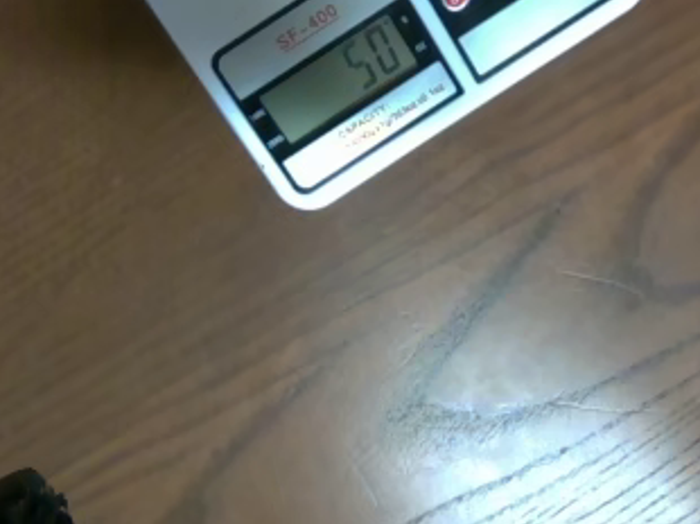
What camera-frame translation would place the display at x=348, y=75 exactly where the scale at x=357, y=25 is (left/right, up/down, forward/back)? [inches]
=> 0.1in to the right, 0.6in up and 0.1in back
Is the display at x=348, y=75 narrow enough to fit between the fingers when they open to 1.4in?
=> Yes
